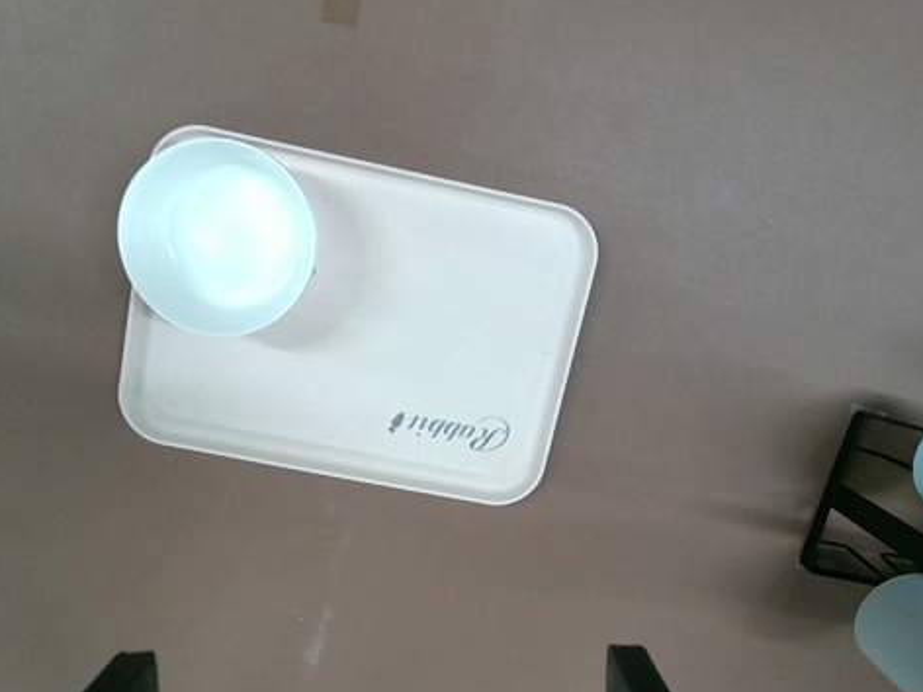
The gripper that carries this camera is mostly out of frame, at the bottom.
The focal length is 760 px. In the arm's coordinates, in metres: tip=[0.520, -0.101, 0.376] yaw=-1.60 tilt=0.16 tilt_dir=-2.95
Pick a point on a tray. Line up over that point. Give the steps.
Tray: pixel (448, 348)
Going straight down, the gripper lands at: (400, 335)
Offset right in the image ≈ 0.033 m
Offset up in the image ≈ -0.010 m
Image right, in the arm's axes = (cos(yaw), sin(yaw)) = (cos(-1.60), sin(-1.60)) = (-0.029, -1.000)
Image up, in the arm's axes = (-sin(yaw), cos(yaw)) = (1.000, -0.029)
Move = offset right × image right + offset up × image up = 0.033 × (-0.029, -1.000) + (-0.010) × (1.000, -0.029) = (-0.011, -0.033) m
New position = tip + move = (0.520, -0.101) + (-0.011, -0.033) = (0.509, -0.134) m
Length of the move = √((-0.011)² + (-0.033)²) = 0.035 m
Lined up already (within 0.02 m)? 0.035 ≥ 0.02, so no
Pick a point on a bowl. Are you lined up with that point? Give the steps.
Bowl: pixel (218, 237)
Going straight down, the gripper lands at: (400, 335)
Offset right in the image ≈ -0.118 m
Offset up in the image ≈ 0.072 m
Image right, in the arm's axes = (cos(yaw), sin(yaw)) = (cos(-1.60), sin(-1.60)) = (-0.029, -1.000)
Image up, in the arm's axes = (-sin(yaw), cos(yaw)) = (1.000, -0.029)
Move = offset right × image right + offset up × image up = -0.118 × (-0.029, -1.000) + 0.072 × (1.000, -0.029) = (0.075, 0.116) m
New position = tip + move = (0.520, -0.101) + (0.075, 0.116) = (0.595, 0.015) m
Length of the move = √(0.075² + 0.116²) = 0.138 m
Lined up (within 0.02 m)? 0.138 ≥ 0.02, so no
